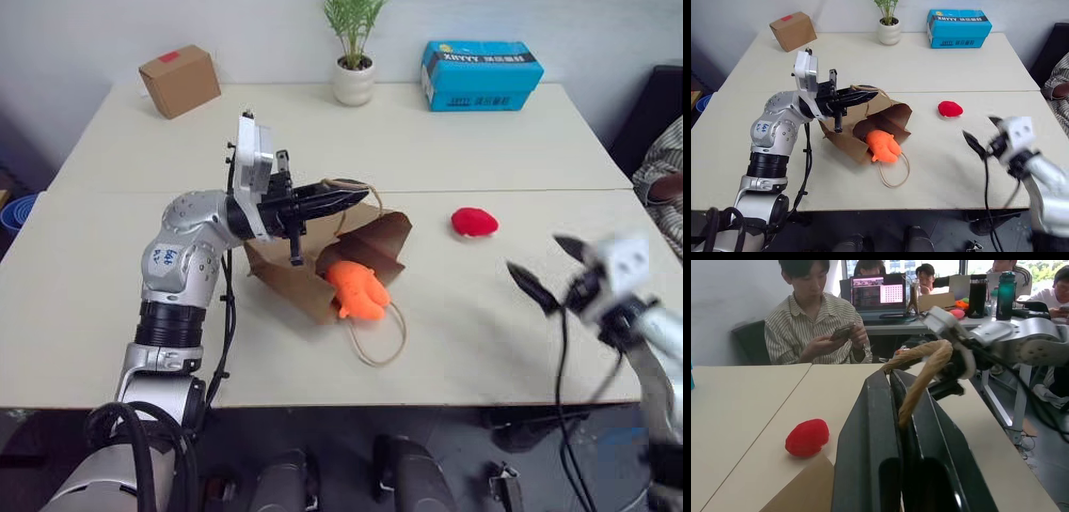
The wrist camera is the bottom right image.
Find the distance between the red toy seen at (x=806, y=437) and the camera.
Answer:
412 millimeters.
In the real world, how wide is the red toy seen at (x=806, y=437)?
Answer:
74 millimeters.
